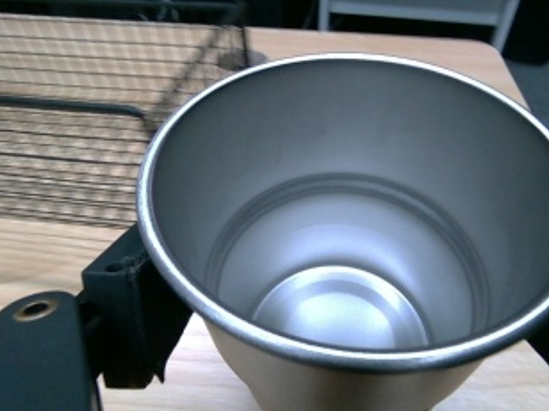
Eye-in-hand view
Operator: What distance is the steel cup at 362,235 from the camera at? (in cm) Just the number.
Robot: 11.8
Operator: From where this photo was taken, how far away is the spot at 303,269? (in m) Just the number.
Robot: 0.125
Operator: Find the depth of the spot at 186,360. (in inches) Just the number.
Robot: 6.4
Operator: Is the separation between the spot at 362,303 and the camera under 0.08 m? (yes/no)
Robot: No
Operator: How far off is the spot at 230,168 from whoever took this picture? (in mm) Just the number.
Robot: 92
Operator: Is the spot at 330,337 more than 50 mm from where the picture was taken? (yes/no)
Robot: Yes
